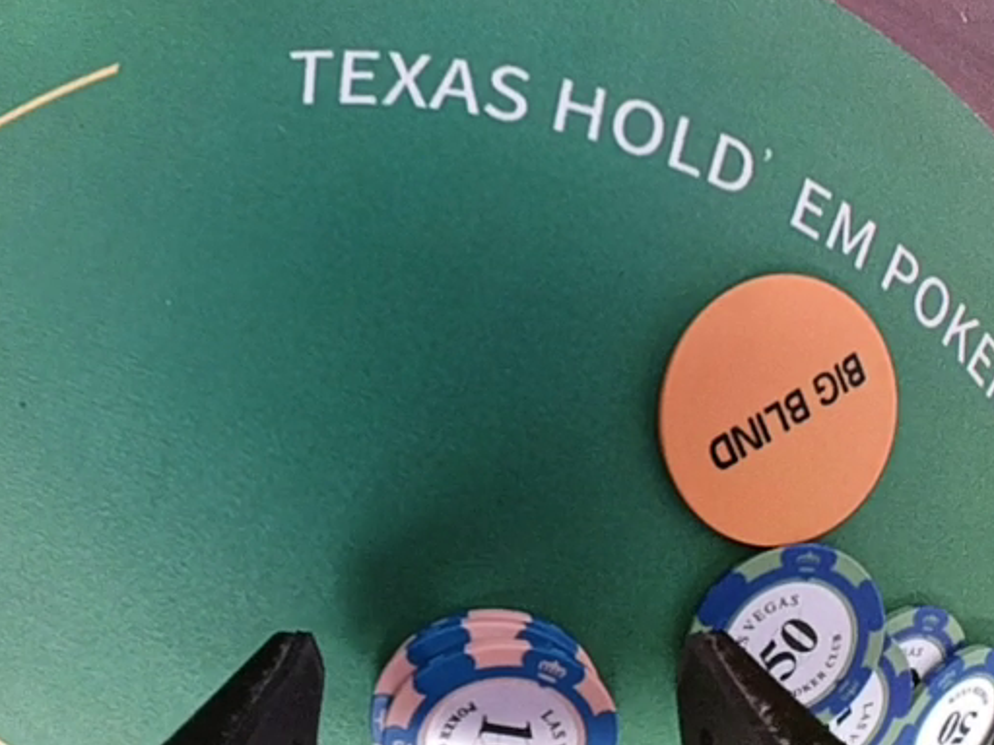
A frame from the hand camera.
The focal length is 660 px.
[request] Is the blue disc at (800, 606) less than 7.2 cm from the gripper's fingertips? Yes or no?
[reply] Yes
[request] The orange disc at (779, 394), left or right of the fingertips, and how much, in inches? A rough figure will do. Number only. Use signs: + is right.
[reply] 2
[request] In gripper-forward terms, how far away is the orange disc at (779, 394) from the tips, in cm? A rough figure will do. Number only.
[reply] 3
